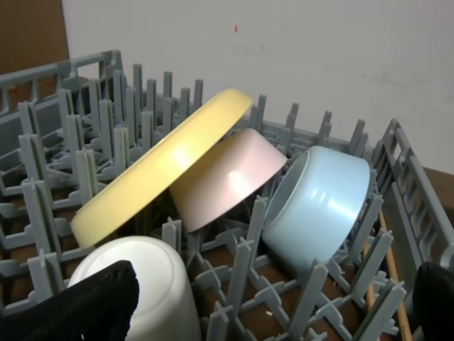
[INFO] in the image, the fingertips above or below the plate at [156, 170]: below
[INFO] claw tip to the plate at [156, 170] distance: 117 millimetres
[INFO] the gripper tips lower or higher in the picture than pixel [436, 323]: higher
